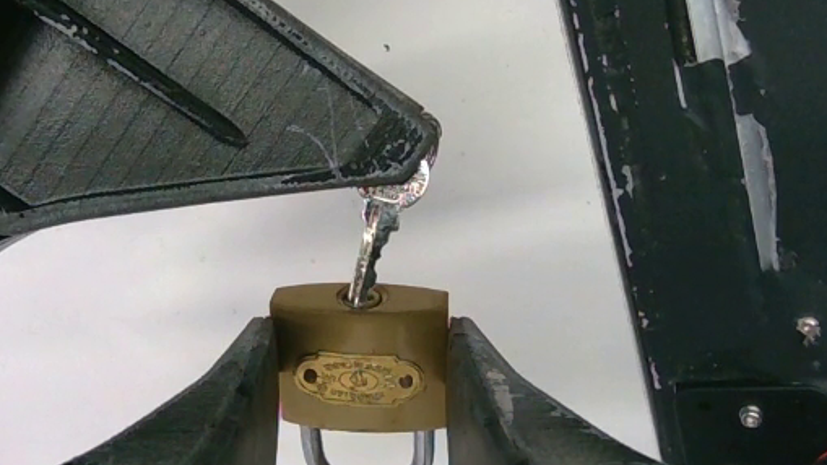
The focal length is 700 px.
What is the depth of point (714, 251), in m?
0.329
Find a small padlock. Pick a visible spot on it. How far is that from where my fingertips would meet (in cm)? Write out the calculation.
Where the fingertips would meet: at (365, 322), depth ≈ 14.9 cm
Small padlock: at (361, 355), depth ≈ 14.0 cm
Ahead = object depth - fingertip depth = 14.0 - 14.9 = -0.9 cm
Right of the fingertips ≈ -0.1 cm
Down from the fingertips ≈ 0.5 cm
Distance = sqrt(ahead^2 + right^2 + down^2) = sqrt((-0.9)^2 + (-0.1)^2 + 0.5^2) = 1.0 cm
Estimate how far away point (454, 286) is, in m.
0.407
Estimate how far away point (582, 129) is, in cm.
34.3
